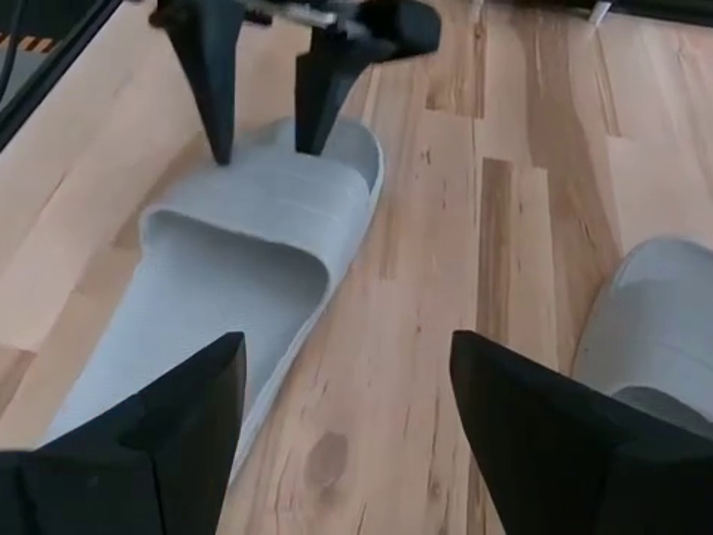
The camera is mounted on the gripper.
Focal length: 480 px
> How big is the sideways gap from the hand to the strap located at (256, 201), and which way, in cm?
left: 3.5 cm
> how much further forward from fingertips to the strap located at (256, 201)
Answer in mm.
126 mm
